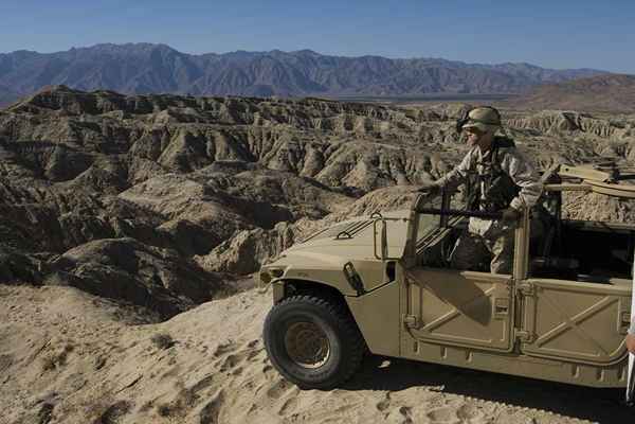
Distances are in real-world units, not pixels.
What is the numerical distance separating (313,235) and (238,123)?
207ft

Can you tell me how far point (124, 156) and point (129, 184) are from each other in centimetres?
586

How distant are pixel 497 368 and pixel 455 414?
21.2 inches

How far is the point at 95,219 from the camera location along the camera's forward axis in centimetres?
2648

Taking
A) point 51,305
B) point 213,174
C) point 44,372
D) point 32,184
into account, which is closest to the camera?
point 44,372

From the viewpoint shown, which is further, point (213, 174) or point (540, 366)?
point (213, 174)

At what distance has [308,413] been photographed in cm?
582

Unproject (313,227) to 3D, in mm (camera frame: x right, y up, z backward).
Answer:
(-126, -522, -22656)

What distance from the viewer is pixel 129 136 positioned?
2253 inches

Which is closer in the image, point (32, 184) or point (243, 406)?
point (243, 406)

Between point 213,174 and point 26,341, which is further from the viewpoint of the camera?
point 213,174

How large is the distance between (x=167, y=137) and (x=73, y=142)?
7854 mm

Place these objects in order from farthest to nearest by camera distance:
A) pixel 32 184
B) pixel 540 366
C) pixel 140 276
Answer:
1. pixel 32 184
2. pixel 140 276
3. pixel 540 366

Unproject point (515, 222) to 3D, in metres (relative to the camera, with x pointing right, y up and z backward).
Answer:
(1.55, -0.08, -5.21)

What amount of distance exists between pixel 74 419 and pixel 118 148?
51.0 m

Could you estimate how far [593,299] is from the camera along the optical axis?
4957 millimetres

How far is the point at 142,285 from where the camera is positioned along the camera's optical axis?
1759 cm

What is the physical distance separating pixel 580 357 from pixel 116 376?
479 centimetres

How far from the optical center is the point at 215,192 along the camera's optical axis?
110 ft

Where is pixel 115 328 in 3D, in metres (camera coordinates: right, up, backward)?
(-2.67, -1.54, -8.84)

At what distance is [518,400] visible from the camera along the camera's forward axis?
18.7 ft

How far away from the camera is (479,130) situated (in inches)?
215

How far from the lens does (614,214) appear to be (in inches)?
598
